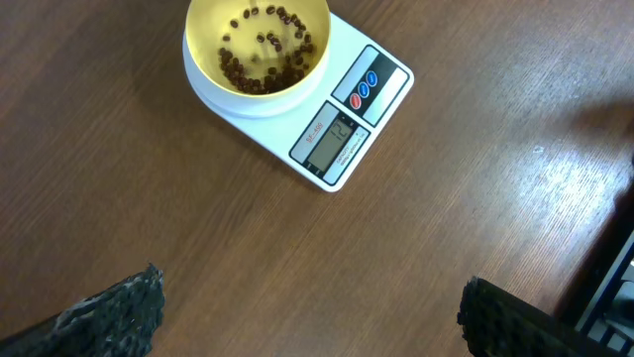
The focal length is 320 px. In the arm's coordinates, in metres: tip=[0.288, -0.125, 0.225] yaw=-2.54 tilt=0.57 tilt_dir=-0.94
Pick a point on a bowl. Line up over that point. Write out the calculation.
Bowl: at (212, 14)
Going straight down, the gripper lands at: (321, 239)
Error right in the picture: about -0.098 m
Error up in the picture: about 0.202 m
Picture right, in the arm's axes = (cos(yaw), sin(yaw)) = (cos(-2.54), sin(-2.54)) = (-0.824, -0.566)
Picture up, in the arm's axes = (-sin(yaw), cos(yaw)) = (0.566, -0.824)
Move = error right * picture right + error up * picture up = -0.098 * (-0.824, -0.566) + 0.202 * (0.566, -0.824) = (0.195, -0.111) m
New position = tip + move = (0.288, -0.125) + (0.195, -0.111) = (0.483, -0.236) m
Length of the move = sqrt(0.195^2 + (-0.111)^2) = 0.224 m
Lined up before the move (within 0.02 m)? 0.224 >= 0.02, so no
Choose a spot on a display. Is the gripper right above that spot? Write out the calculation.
Display: at (335, 138)
Going straight down, the gripper lands at: (321, 239)
Error right in the picture: about 0.013 m
Error up in the picture: about 0.100 m
Picture right, in the arm's axes = (cos(yaw), sin(yaw)) = (cos(-2.54), sin(-2.54)) = (-0.824, -0.566)
Picture up, in the arm's axes = (-sin(yaw), cos(yaw)) = (0.566, -0.824)
Move = error right * picture right + error up * picture up = 0.013 * (-0.824, -0.566) + 0.100 * (0.566, -0.824) = (0.046, -0.090) m
New position = tip + move = (0.288, -0.125) + (0.046, -0.090) = (0.334, -0.215) m
Length of the move = sqrt(0.046^2 + (-0.090)^2) = 0.101 m
Lined up (within 0.02 m)? 0.101 >= 0.02, so no
